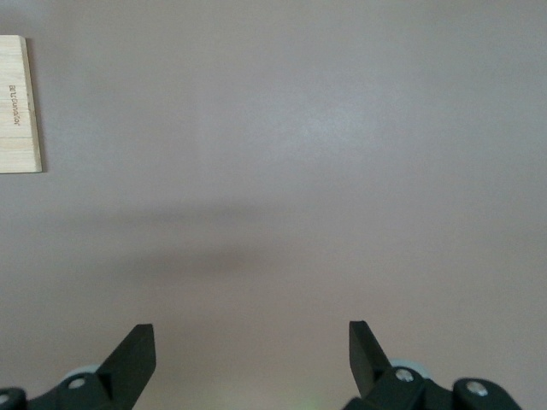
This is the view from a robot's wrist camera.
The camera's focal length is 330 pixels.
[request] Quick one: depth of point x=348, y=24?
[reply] 595 mm
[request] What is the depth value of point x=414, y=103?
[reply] 614 mm
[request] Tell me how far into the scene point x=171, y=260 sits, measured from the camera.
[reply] 648 mm
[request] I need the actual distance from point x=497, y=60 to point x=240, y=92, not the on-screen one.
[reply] 478 mm
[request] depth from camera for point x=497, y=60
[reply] 605 mm
